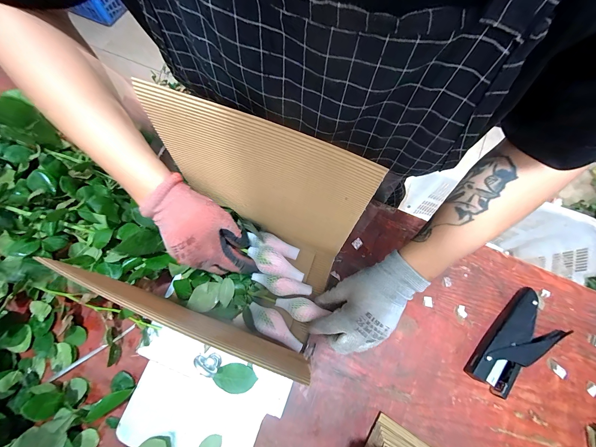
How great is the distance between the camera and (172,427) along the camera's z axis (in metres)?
0.34

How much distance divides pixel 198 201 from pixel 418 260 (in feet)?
0.86

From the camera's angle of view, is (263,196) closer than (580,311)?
Yes

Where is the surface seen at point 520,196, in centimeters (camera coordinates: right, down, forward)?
(22.3, -2.7, 26.2)

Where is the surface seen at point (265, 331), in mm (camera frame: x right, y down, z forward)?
(-43, 138, 336)

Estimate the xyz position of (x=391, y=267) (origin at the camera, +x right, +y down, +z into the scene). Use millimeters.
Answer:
(110, 52, 307)

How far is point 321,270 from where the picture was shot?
392mm

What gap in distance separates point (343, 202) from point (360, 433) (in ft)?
1.05

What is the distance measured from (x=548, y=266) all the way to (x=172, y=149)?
1396 mm

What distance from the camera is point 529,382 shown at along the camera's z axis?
36.2 cm

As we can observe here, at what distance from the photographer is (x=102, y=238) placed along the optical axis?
35.1 centimetres

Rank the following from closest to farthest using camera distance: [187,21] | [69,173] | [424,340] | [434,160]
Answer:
[187,21] < [434,160] < [424,340] < [69,173]

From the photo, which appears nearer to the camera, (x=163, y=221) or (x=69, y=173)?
(x=163, y=221)

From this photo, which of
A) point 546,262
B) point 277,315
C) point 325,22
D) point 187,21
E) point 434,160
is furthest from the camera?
point 546,262

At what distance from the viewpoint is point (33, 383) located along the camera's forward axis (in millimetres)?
368

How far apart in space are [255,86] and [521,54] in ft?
0.52

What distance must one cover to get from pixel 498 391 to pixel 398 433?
146 mm

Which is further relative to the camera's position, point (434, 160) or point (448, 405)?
point (448, 405)

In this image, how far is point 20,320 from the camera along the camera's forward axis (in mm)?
408

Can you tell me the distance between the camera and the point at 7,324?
0.40 metres

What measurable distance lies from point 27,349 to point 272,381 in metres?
0.37

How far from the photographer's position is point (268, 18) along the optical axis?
0.497 ft

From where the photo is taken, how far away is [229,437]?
1.087ft
